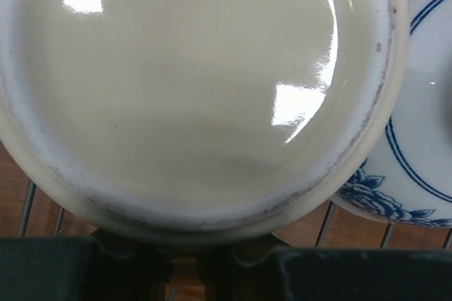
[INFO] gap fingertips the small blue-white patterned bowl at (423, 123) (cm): 9.0
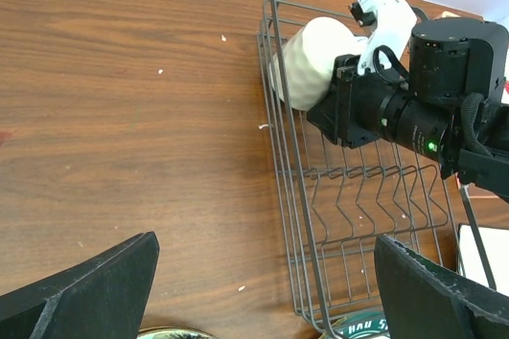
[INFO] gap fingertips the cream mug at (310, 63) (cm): 31.7
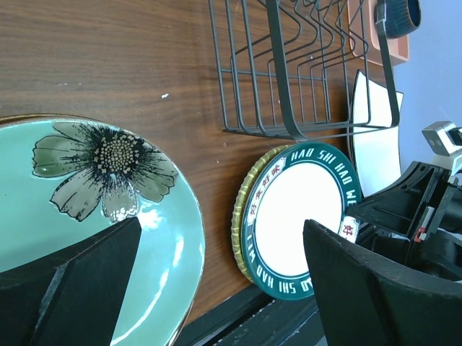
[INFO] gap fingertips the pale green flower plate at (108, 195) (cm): 10.6
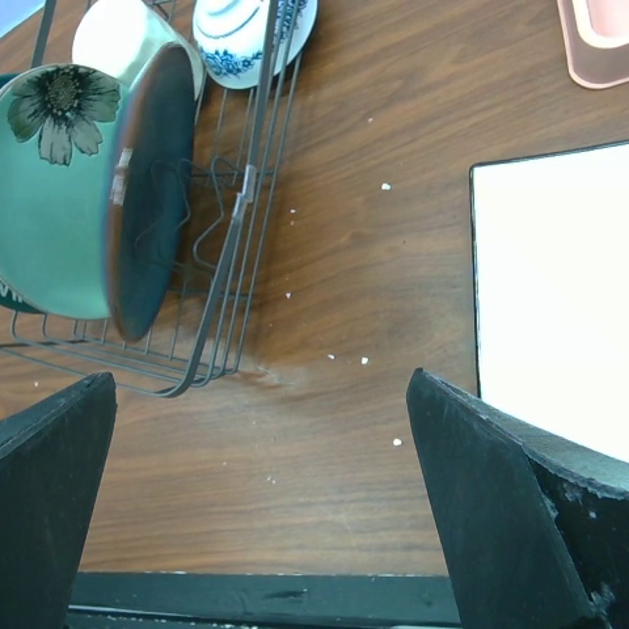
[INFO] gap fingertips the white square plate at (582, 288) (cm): 24.4
